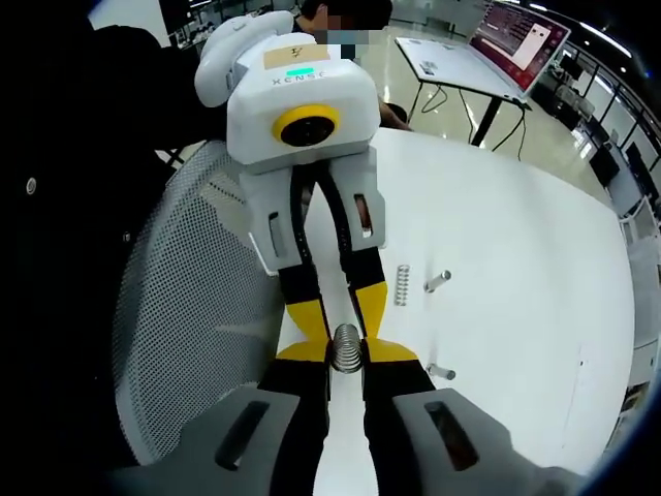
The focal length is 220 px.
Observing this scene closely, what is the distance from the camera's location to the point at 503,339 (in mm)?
228

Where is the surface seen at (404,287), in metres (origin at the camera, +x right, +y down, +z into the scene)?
(0.085, 0.053, 0.271)

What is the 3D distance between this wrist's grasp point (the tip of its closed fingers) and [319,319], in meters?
0.023

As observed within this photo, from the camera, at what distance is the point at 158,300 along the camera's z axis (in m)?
0.152

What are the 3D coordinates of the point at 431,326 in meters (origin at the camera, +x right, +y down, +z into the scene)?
(0.119, 0.101, 0.249)

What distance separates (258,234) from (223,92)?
8.2cm

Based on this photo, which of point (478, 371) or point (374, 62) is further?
point (374, 62)

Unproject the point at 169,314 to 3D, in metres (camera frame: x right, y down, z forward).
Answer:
(-0.168, 0.068, 0.163)

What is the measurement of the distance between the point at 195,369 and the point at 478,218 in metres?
0.457

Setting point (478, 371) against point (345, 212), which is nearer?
point (345, 212)

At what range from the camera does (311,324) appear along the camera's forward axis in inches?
5.12

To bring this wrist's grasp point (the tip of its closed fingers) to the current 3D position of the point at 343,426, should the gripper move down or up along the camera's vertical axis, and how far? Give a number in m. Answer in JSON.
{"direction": "down", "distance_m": 0.157}

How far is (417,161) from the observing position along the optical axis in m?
0.366

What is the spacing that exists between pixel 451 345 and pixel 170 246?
0.342m

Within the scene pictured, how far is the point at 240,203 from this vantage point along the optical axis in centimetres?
24.1

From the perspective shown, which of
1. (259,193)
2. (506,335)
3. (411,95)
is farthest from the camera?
(411,95)

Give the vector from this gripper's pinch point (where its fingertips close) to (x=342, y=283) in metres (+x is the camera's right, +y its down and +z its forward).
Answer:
(0.001, -0.014, 0.155)

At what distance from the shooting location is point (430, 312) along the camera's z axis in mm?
257

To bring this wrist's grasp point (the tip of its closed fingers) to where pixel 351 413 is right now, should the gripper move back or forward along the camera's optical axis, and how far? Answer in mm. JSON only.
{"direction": "forward", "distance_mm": 82}

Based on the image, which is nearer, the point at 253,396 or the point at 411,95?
the point at 253,396

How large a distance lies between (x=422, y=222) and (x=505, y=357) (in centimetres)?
24.6

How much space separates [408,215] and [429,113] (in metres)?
1.628

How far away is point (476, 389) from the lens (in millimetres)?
204

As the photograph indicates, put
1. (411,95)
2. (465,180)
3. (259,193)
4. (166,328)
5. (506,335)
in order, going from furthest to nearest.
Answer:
(411,95) > (465,180) > (506,335) > (166,328) > (259,193)

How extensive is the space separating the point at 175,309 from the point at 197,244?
0.239 feet

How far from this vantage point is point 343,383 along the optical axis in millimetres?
226

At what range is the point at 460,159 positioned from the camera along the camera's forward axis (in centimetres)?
36.9
